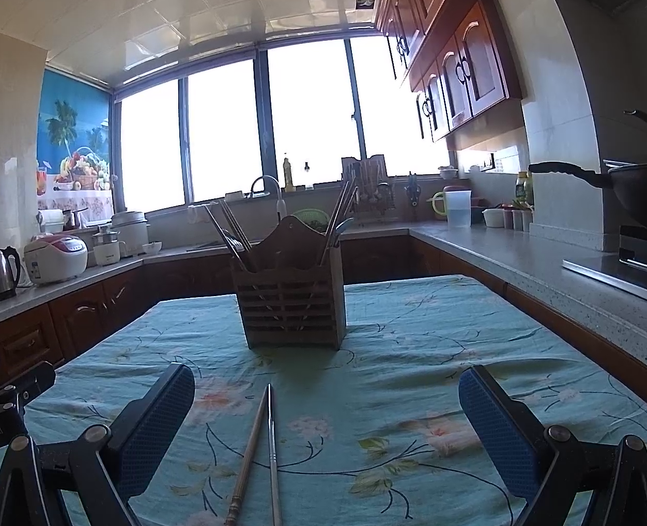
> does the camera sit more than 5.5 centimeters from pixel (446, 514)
Yep.
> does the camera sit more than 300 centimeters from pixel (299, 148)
Nope.
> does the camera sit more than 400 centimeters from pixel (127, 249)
Nope.
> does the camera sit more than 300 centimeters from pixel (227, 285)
Nope.
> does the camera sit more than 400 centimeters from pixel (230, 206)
Nope.
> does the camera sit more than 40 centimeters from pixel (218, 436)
Nope.
